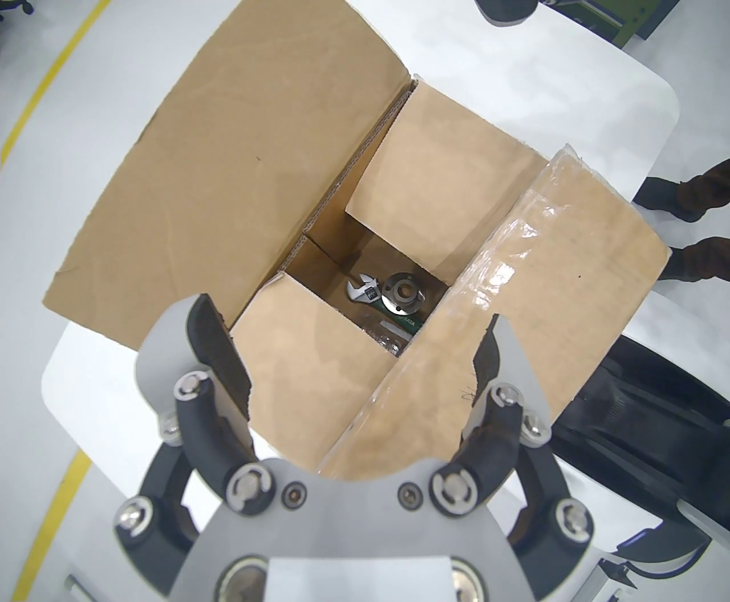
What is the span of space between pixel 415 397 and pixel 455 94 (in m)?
0.421

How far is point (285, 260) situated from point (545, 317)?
0.204m

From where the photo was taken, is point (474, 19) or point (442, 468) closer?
point (442, 468)

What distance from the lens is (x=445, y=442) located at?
198 mm

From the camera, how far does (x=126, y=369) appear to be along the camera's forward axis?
42.8 cm

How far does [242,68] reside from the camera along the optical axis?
170mm

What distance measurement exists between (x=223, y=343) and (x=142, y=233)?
0.137 meters

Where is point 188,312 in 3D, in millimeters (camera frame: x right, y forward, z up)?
(-62, 99, -3)

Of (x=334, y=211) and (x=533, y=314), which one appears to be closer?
(x=533, y=314)

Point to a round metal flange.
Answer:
(402, 293)

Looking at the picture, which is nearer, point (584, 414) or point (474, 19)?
point (474, 19)

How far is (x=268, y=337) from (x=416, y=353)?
0.118 m

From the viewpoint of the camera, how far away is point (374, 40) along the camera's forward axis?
7.64 inches

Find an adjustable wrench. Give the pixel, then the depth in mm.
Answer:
[365, 293], 360 mm

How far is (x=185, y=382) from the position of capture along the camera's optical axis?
0.083 m

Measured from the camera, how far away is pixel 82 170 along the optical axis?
1156mm

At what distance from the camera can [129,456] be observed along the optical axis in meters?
0.425

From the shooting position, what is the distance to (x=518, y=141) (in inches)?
7.75

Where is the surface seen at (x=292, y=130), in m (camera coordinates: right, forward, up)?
(-0.046, 0.195, 0.128)
